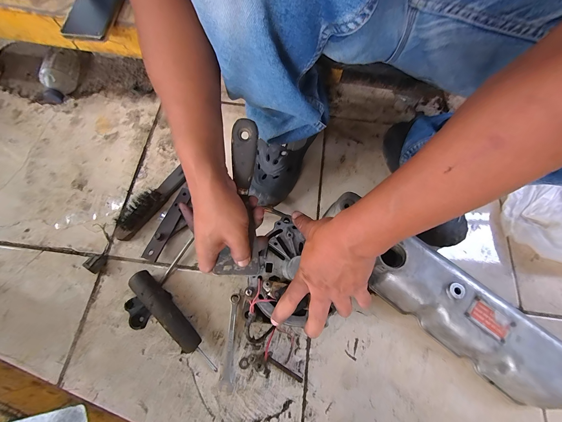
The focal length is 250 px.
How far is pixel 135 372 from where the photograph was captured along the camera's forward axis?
41.3 cm

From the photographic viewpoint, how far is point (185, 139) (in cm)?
25.7

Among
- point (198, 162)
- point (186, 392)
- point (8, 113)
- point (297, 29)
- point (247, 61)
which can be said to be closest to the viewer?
point (297, 29)

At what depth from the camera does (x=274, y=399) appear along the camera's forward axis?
409mm

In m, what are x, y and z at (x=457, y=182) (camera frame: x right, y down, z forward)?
(0.126, -0.020, 0.177)

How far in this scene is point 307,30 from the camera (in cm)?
21.1

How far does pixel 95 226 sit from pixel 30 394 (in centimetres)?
28.7

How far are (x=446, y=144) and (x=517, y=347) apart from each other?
16.17 inches

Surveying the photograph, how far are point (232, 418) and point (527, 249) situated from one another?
664mm

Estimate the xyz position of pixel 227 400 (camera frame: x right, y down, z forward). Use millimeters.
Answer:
(-88, 310, 405)

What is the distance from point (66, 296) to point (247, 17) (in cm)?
54.3

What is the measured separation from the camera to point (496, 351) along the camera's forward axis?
386mm

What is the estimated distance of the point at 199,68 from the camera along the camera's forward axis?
0.859 feet

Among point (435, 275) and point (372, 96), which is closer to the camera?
point (435, 275)

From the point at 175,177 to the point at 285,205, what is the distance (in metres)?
0.241

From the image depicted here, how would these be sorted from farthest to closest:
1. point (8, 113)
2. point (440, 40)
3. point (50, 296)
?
point (8, 113) → point (50, 296) → point (440, 40)

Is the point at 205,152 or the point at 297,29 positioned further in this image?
the point at 205,152

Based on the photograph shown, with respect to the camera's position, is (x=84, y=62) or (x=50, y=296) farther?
(x=84, y=62)

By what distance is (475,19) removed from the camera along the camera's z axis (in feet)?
0.860

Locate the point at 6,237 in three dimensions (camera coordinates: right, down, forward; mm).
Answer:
(-532, 51, 479)

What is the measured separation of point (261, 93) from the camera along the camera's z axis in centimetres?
28.0

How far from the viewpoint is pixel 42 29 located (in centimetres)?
48.9

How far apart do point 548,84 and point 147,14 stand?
316mm
